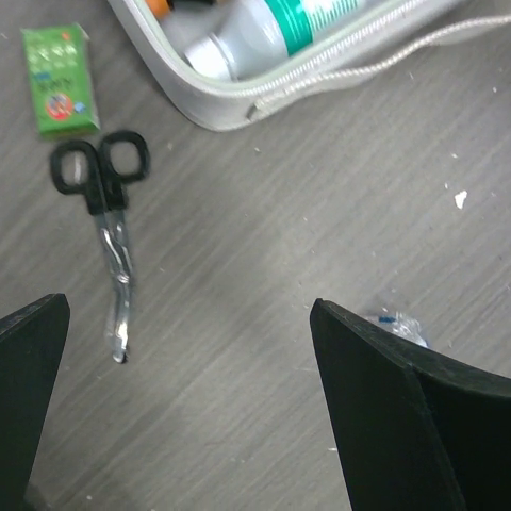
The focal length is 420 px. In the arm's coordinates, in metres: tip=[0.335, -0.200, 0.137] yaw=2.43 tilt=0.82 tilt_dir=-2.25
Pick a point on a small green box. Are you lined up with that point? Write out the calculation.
Small green box: at (58, 80)
Spot straight below the gripper: (197, 272)
Error right in the image ≈ -0.080 m
Error up in the image ≈ 0.112 m
Image right, in the arm's axes = (cos(yaw), sin(yaw)) = (cos(2.43), sin(2.43)) = (-0.757, 0.653)
Image up, in the arm's axes = (-sin(yaw), cos(yaw)) = (-0.653, -0.757)
Move = error right · image right + error up · image up = -0.080 · (-0.757, 0.653) + 0.112 · (-0.653, -0.757) = (-0.013, -0.137) m
New position = tip + move = (0.335, -0.200) + (-0.013, -0.137) = (0.322, -0.337) m
Distance to move = √((-0.013)² + (-0.137)²) = 0.138 m
Lined up (within 0.02 m)? 0.138 ≥ 0.02, so no
